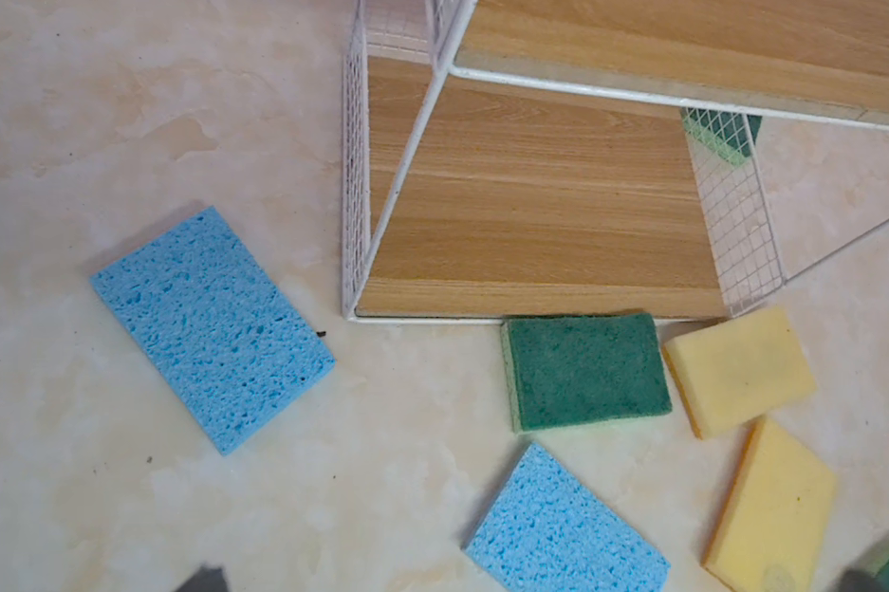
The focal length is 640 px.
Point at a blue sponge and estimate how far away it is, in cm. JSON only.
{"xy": [217, 327], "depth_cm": 36.7}
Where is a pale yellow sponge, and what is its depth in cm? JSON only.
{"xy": [735, 363], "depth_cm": 48.6}
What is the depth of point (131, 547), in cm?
32.6
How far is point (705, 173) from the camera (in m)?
0.581
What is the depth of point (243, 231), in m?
0.408
